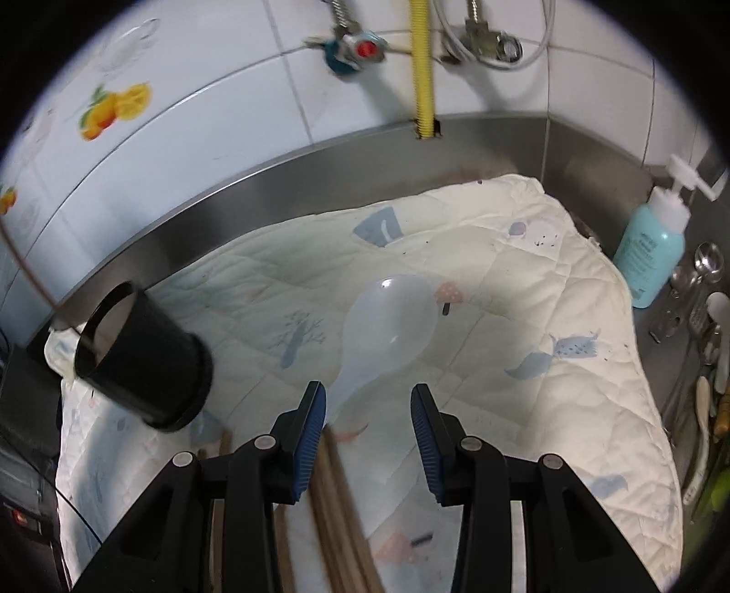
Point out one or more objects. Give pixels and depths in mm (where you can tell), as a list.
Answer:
- quilted cloth (524,329): 201 mm
- yellow hose (422,68)
- blue soap bottle (653,256)
- translucent white rice spoon (388,319): 236 mm
- black cup (141,360): 163 mm

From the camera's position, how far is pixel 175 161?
211 millimetres

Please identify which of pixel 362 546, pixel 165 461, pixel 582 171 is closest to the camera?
pixel 362 546

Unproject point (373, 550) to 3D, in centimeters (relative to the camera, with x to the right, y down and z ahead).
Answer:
(0.5, 15.1, 13.2)

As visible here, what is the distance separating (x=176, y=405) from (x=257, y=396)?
81 mm

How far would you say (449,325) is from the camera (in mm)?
221

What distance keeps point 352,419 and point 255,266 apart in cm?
19.4

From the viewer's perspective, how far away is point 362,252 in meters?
0.28

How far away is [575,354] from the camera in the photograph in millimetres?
175

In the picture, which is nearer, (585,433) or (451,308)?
(585,433)

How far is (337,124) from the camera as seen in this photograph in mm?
240

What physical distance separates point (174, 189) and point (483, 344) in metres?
0.35

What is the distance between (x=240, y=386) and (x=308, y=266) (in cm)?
13.8

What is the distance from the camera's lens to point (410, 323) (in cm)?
22.9

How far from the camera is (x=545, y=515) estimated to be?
1.86 inches

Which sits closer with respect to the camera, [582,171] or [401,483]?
[401,483]

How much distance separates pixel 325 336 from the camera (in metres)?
0.24

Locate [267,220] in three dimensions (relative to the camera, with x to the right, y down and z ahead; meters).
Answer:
(-0.106, -0.102, 0.275)
